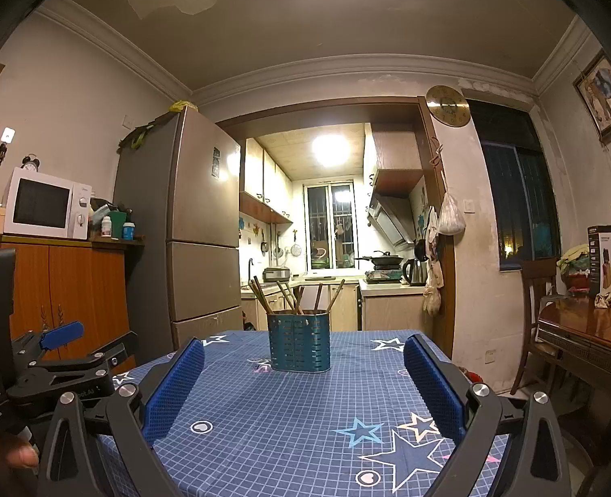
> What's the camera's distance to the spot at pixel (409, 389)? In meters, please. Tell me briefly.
About 0.39 m from the camera.
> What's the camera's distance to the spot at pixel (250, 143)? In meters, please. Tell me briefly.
About 2.29 m from the camera.
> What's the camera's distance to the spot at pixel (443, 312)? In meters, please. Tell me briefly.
About 1.40 m from the camera.
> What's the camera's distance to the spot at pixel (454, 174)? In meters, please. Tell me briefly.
About 1.37 m from the camera.
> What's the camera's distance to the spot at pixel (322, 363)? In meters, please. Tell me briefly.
About 0.53 m from the camera.
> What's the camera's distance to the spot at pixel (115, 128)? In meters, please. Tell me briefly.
About 1.13 m from the camera.
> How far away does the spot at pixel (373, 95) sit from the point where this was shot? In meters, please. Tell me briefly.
1.52 m, roughly.
